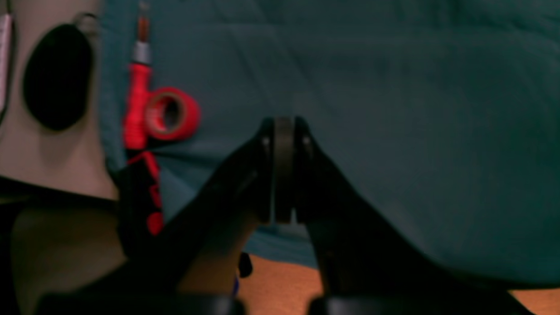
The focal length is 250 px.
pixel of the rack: no rack in view
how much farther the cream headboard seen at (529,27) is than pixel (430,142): cream headboard not visible
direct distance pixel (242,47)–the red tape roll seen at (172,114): 90 millimetres
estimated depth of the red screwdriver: 230 millimetres
